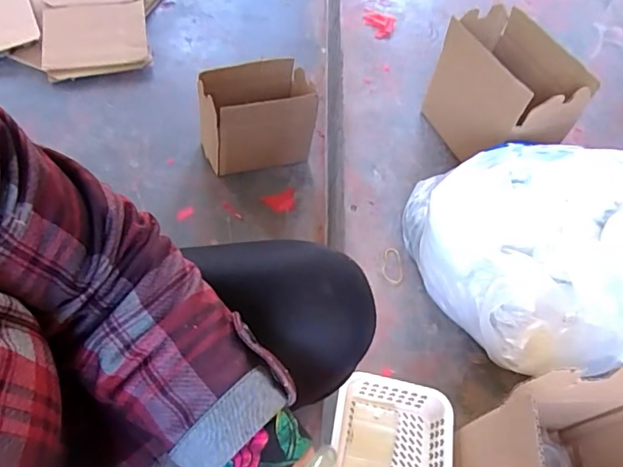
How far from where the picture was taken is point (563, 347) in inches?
22.51

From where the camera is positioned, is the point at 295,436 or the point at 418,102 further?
the point at 418,102

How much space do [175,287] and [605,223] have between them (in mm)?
562

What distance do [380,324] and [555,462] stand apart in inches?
9.50

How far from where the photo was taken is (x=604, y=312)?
24.45 inches

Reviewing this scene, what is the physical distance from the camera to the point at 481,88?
0.744 m

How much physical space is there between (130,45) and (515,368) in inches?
43.10

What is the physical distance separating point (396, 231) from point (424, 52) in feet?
1.385

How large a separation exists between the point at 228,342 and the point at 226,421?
0.171 feet

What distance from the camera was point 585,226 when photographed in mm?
649

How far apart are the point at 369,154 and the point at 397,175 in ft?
0.195

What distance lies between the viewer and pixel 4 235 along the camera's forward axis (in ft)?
0.769

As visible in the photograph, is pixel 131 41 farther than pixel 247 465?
Yes

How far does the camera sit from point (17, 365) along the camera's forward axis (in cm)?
23.7

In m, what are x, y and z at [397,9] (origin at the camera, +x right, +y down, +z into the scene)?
(0.180, -0.474, 1.089)

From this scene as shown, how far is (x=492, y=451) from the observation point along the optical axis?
1.619ft

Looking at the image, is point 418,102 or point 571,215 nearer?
point 571,215

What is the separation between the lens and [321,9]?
1.390m

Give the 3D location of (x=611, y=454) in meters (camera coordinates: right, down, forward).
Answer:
(0.298, 0.221, 0.531)

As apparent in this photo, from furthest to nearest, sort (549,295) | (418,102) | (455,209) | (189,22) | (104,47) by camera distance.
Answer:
(189,22)
(104,47)
(418,102)
(455,209)
(549,295)

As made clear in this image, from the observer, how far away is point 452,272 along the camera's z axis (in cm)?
61.7

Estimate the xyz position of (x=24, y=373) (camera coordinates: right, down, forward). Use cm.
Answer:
(-14.4, 7.0, 24.1)

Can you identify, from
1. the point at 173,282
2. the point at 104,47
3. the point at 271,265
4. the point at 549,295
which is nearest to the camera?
the point at 173,282
